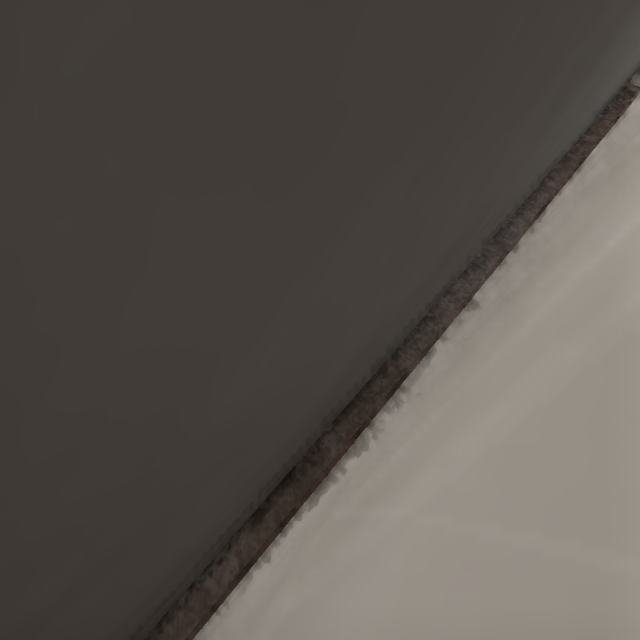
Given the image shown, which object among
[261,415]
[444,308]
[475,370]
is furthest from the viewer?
[444,308]

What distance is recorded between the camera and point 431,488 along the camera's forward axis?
8.9 centimetres

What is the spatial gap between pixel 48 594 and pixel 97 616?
195 mm

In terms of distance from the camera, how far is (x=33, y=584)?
0.15 m

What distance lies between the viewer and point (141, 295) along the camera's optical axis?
0.09 m

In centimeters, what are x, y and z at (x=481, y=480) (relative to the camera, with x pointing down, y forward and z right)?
(4.0, 6.6, 4.0)

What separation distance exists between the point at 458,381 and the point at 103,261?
0.624 ft

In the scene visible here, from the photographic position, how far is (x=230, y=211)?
9.6 centimetres

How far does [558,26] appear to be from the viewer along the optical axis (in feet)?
0.73

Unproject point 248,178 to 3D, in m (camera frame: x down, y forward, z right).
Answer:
(-0.050, 0.093, -0.025)

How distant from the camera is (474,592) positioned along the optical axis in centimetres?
4.4

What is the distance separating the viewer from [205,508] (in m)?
0.35

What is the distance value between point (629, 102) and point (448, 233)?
9.688 ft

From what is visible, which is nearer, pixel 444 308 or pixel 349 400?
pixel 349 400

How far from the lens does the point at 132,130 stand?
0.06m

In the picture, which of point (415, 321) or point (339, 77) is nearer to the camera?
point (339, 77)

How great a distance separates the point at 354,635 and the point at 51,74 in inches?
5.38

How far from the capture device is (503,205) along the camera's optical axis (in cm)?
78.3

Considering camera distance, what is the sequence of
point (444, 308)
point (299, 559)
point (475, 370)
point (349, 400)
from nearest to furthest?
1. point (475, 370)
2. point (299, 559)
3. point (349, 400)
4. point (444, 308)

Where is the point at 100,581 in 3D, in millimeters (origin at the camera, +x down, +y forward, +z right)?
(226, 230, -190)

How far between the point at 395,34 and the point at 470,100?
122mm

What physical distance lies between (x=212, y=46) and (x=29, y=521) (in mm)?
194

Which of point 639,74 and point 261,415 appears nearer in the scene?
point 261,415
